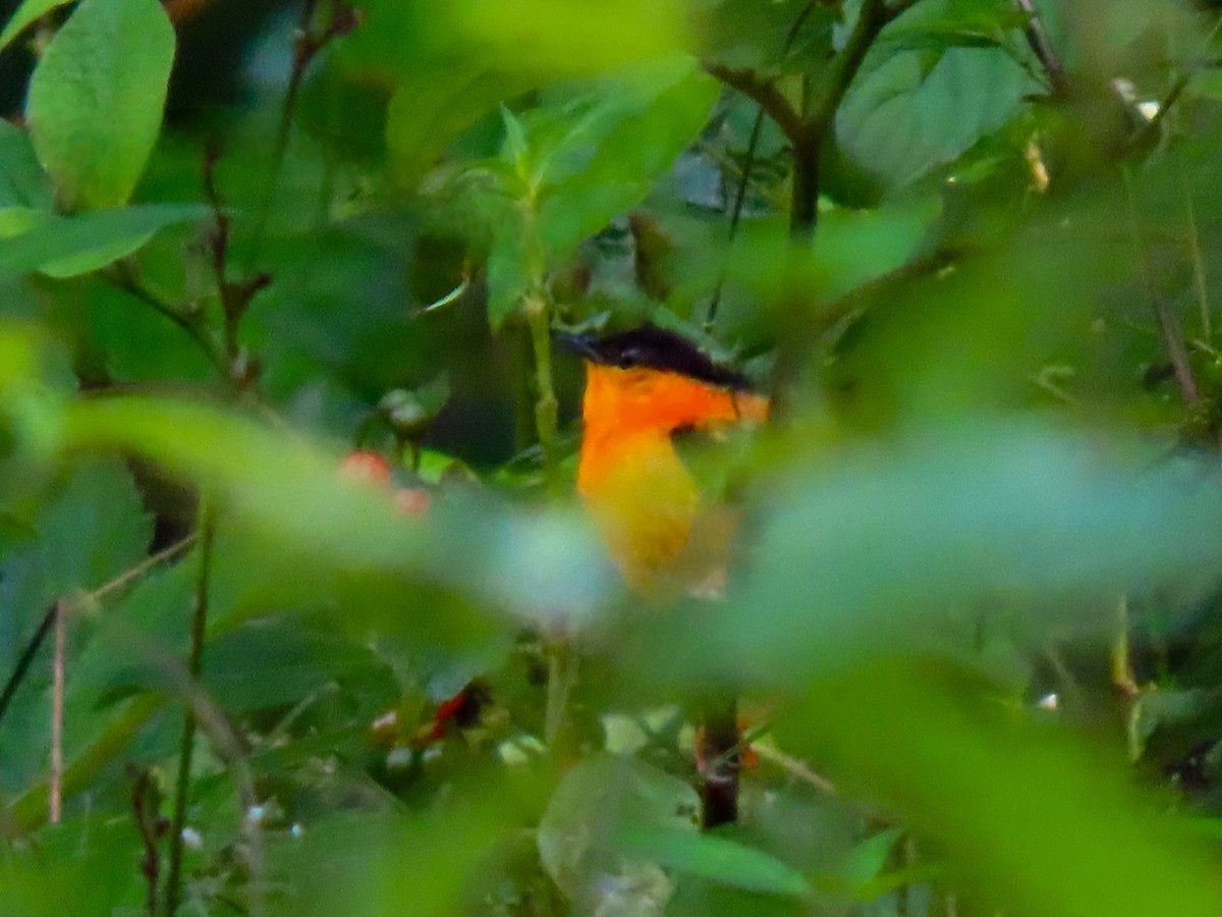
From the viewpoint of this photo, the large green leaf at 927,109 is 45.6 centimeters away.
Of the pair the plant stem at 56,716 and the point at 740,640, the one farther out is the plant stem at 56,716.
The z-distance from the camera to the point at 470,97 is 39.3 centimeters.
